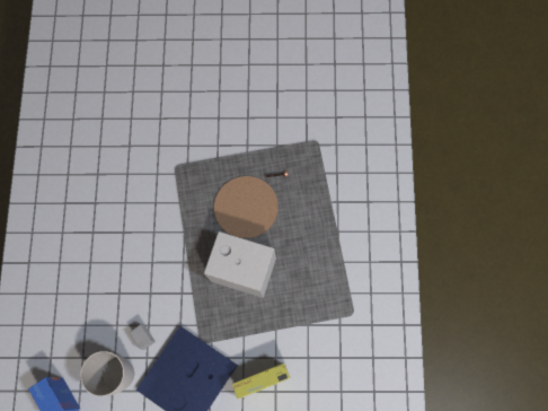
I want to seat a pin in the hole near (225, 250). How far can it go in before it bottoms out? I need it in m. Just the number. 0.007
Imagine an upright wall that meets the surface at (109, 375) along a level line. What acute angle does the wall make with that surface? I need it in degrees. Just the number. 88
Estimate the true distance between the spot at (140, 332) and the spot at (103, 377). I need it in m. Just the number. 0.085
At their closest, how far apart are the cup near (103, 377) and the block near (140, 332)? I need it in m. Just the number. 0.022
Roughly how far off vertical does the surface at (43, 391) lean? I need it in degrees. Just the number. 89
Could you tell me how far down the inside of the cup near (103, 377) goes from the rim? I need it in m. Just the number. 0.074
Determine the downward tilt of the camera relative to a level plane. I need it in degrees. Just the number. 74
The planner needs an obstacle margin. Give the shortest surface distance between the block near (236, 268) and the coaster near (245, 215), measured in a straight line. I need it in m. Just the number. 0.013
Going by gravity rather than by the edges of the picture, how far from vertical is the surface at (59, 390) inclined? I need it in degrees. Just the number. 1
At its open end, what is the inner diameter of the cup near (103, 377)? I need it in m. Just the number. 0.054
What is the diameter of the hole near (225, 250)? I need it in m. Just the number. 0.015
